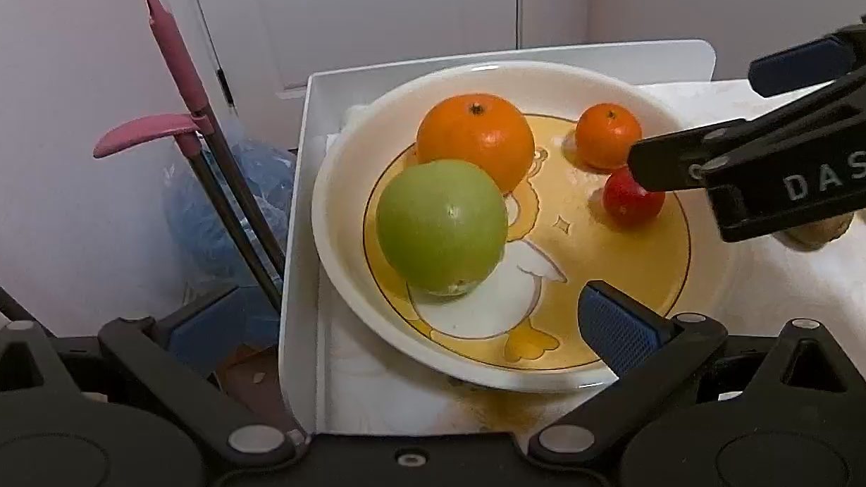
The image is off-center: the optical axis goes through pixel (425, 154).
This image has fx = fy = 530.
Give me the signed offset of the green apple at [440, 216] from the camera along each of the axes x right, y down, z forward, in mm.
(10, 18, 199)
